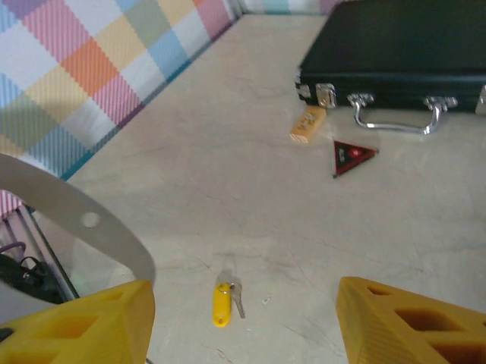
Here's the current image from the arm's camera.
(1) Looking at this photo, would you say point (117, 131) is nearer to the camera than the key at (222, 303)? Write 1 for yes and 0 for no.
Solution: 0
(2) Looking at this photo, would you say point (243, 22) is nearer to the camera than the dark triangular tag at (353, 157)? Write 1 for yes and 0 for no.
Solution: 0
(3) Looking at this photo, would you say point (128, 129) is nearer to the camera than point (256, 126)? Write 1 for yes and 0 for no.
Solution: 0
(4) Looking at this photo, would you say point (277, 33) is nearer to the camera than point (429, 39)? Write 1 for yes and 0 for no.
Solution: 0
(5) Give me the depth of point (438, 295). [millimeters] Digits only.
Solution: 273
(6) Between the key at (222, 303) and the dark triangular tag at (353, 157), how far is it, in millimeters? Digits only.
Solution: 246
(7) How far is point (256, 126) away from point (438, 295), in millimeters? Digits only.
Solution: 346
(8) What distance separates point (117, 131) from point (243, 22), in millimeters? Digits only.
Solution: 427
